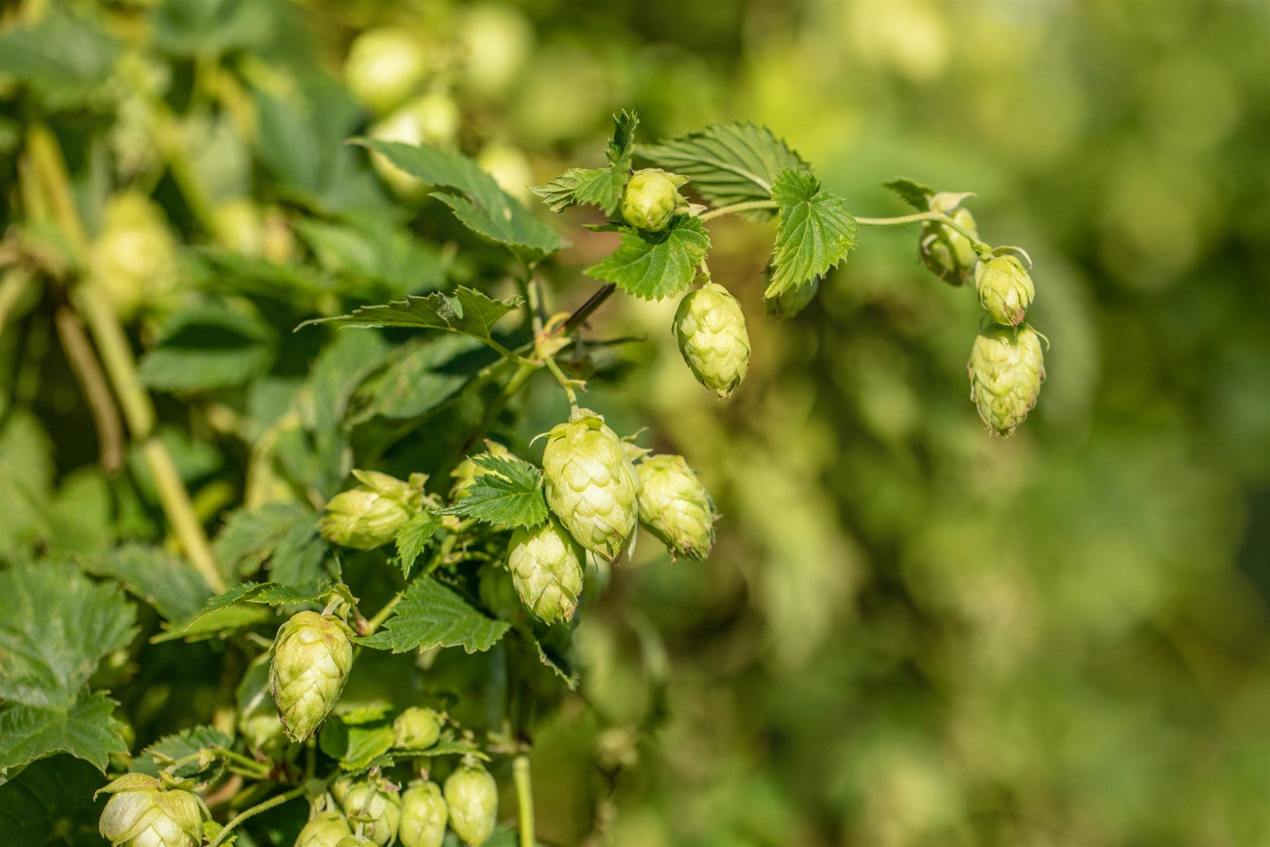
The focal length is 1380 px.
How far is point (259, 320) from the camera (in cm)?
49.9
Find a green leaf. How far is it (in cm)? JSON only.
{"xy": [474, 197], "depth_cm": 38.5}
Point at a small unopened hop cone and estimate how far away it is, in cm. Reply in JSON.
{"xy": [309, 670], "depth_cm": 31.6}
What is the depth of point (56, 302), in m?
0.53
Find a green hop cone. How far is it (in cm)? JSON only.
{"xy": [590, 483], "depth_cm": 32.2}
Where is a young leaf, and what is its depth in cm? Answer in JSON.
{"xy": [727, 161], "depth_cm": 39.0}
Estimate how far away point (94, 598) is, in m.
0.41
